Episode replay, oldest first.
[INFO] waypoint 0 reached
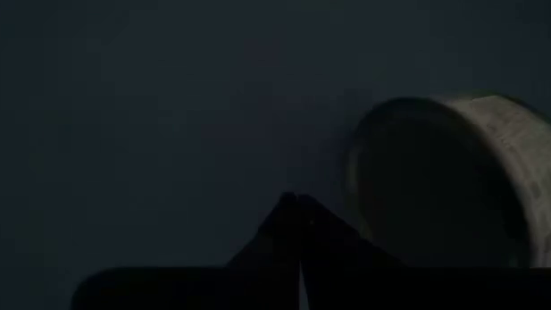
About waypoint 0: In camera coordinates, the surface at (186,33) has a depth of 134 mm.
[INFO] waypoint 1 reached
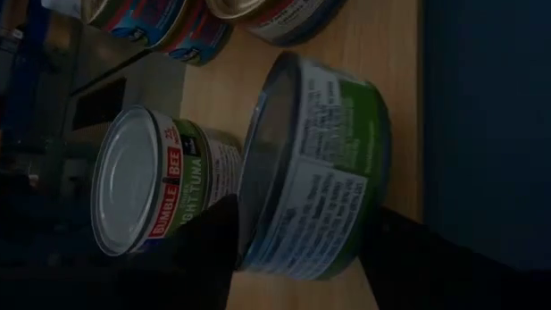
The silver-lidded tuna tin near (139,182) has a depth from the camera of 149 mm.
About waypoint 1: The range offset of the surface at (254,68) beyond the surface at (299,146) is 116 mm.
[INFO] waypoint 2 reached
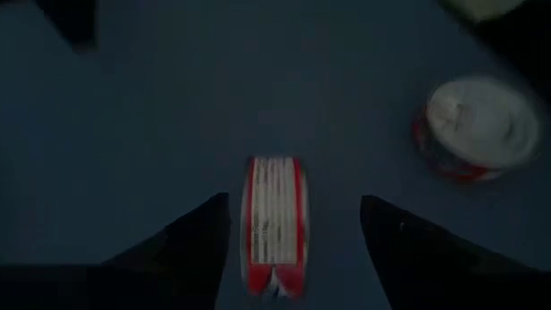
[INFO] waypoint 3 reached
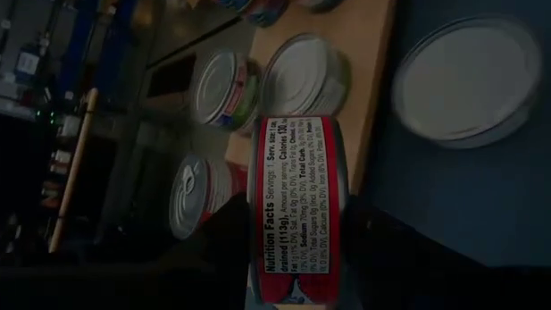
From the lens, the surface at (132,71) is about 3571 mm away.
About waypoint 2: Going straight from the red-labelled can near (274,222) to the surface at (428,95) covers 207 mm.
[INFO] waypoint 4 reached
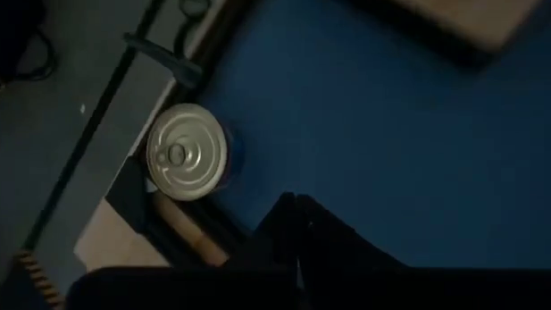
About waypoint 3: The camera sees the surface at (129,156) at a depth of 2448 mm.
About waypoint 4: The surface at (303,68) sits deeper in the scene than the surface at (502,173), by 50 mm.
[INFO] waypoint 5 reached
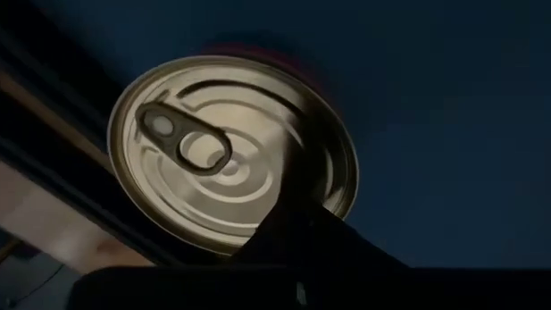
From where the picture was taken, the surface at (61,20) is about 112 mm away.
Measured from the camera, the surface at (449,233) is 155 mm away.
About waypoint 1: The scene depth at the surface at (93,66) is 2978 mm.
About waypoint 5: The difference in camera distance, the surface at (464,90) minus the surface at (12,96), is -31 mm.
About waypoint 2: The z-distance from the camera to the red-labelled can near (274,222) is 141 mm.
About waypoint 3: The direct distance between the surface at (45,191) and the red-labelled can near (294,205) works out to 2764 mm.
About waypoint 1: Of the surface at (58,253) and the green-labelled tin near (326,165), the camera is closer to the green-labelled tin near (326,165).
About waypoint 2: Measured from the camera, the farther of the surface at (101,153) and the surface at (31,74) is the surface at (31,74).
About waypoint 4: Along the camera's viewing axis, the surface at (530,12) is 176 mm out.
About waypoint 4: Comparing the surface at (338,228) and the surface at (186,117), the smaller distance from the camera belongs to the surface at (338,228).
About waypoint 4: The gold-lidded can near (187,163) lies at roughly 250 mm from the camera.
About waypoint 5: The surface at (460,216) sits 146 mm from the camera.
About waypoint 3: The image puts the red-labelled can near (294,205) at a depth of 90 mm.
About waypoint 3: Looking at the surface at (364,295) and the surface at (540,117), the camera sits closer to the surface at (364,295).
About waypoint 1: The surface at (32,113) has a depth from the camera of 3003 mm.
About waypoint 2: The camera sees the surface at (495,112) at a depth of 219 mm.
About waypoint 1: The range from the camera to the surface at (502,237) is 124 mm.
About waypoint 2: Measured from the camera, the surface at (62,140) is 257 mm away.
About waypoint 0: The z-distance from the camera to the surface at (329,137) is 154 mm.
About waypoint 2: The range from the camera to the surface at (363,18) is 309 mm.
